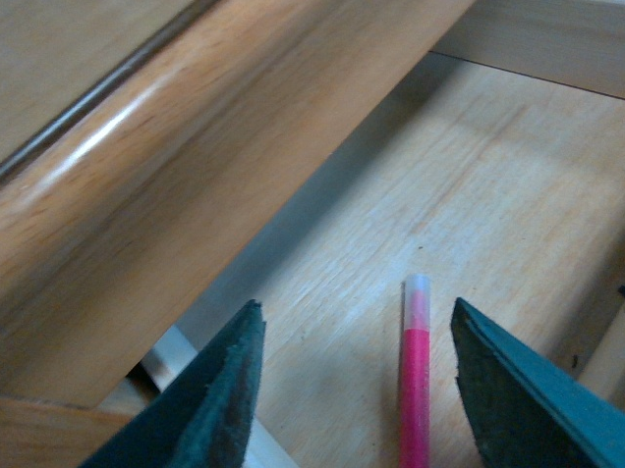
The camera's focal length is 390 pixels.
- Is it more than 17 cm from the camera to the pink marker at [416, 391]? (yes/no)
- yes
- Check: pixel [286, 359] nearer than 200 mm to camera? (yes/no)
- no
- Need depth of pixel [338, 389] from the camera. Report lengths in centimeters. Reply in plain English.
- The distance between the lens and pixel [338, 389] is 25 cm.
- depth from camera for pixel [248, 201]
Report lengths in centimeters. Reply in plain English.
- The distance from the camera to pixel [248, 201] is 16 cm.
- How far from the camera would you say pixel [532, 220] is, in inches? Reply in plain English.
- The camera is separated from pixel [532, 220] by 10 in.
